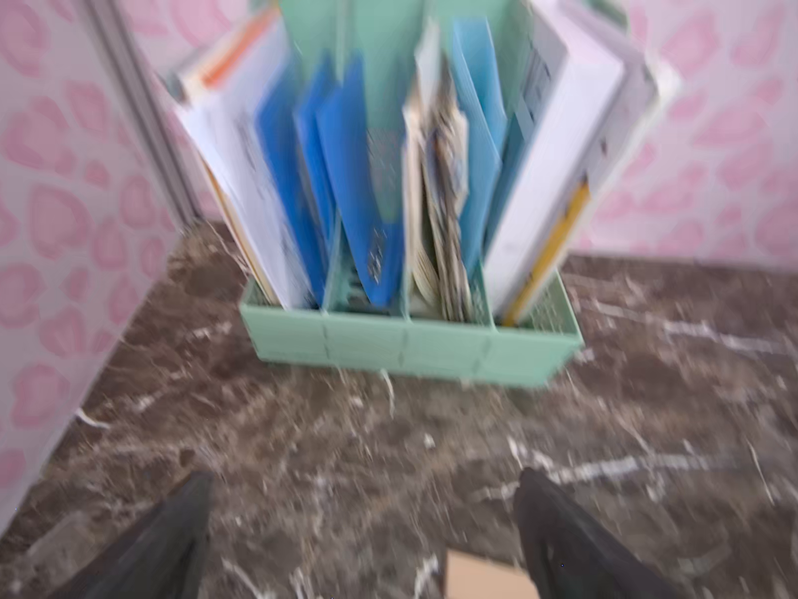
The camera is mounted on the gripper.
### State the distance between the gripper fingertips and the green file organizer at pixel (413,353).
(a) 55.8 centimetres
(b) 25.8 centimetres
b

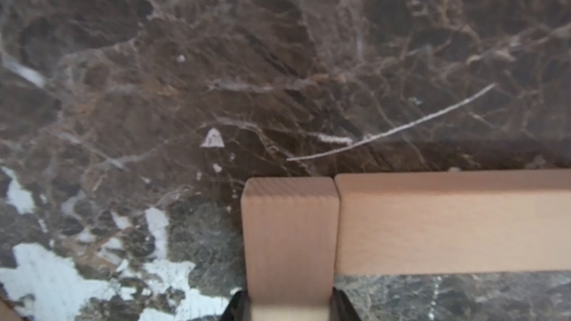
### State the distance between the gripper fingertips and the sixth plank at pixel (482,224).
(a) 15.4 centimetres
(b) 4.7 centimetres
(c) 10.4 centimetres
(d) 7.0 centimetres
d

